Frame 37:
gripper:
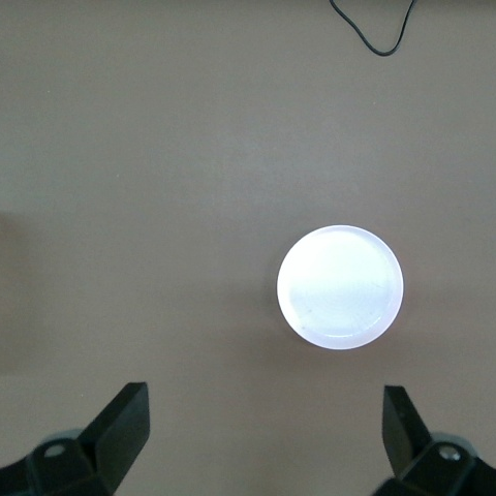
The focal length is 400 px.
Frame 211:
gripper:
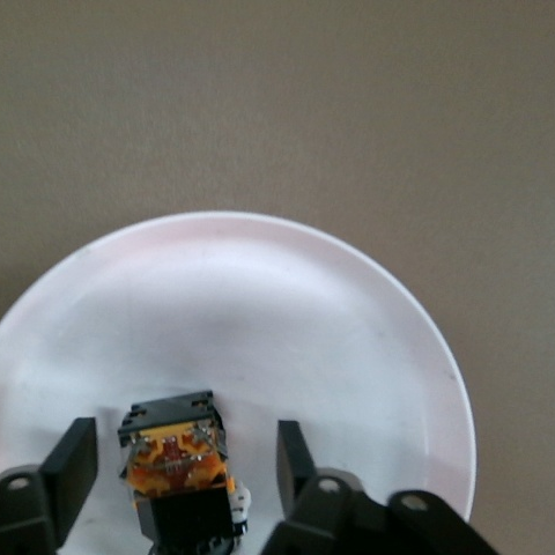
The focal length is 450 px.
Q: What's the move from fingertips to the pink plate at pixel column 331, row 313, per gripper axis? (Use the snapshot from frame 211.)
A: Measured from the fingertips in the gripper frame, the pink plate at pixel column 331, row 313 lies 5.3 cm right, 4.6 cm up and 0.8 cm forward.
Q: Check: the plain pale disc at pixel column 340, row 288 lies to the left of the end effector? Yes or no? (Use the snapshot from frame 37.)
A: No.
